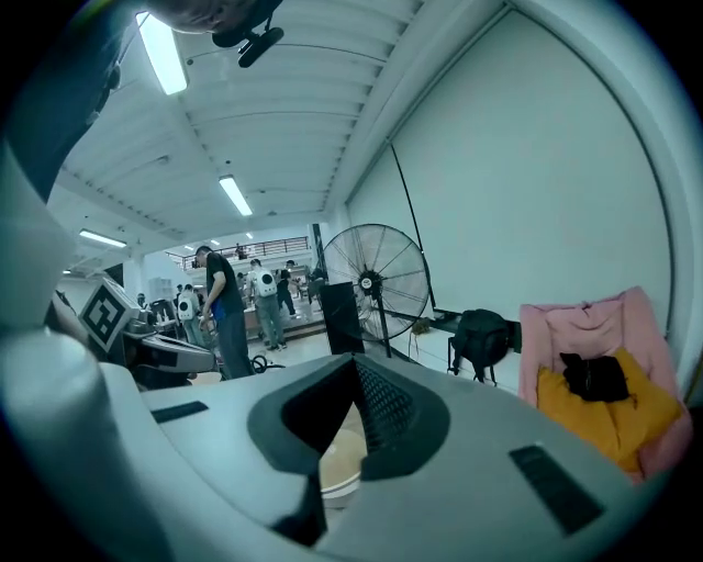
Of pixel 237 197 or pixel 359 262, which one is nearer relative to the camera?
pixel 359 262

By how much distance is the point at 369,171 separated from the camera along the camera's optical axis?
95.83 inches

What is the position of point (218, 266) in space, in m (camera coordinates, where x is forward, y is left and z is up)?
(1.399, 1.367, 0.058)

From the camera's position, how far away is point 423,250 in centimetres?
168.6

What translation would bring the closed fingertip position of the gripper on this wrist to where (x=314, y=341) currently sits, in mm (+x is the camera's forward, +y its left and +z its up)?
(3114, 786, -1402)

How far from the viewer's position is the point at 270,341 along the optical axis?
3088 mm

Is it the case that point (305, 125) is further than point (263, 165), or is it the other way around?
point (263, 165)

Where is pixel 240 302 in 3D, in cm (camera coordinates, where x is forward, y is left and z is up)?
(157.5, 122.8, -33.3)

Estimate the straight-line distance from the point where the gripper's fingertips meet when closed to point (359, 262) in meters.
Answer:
1.127

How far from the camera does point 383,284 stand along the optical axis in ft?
3.856

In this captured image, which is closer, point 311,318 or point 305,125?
point 305,125

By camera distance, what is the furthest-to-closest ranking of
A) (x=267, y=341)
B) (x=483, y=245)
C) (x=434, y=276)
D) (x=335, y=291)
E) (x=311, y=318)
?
(x=311, y=318) → (x=267, y=341) → (x=335, y=291) → (x=434, y=276) → (x=483, y=245)

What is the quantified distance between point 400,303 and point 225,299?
1.654m

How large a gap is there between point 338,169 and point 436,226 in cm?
236.3

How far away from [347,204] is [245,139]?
2411mm

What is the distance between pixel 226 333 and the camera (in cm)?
137.4

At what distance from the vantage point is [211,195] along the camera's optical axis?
2479 mm

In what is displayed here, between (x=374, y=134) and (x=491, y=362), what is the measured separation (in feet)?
8.576

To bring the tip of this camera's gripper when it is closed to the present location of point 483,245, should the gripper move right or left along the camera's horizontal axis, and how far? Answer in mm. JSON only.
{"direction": "right", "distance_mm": 987}

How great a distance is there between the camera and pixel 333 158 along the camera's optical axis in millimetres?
2566

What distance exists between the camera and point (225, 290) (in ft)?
4.716

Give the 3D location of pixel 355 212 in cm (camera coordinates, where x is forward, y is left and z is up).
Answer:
(330.1, -5.0, 123.5)

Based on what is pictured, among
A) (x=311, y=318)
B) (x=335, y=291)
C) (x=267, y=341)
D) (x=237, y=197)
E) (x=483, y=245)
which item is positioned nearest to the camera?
(x=483, y=245)

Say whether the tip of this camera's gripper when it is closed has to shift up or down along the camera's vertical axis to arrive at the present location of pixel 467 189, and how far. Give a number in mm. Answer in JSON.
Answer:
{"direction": "up", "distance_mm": 702}

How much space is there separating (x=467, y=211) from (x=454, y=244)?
1.003 ft

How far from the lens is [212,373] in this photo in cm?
116.7

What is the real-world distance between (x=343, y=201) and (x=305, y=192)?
89.9 centimetres
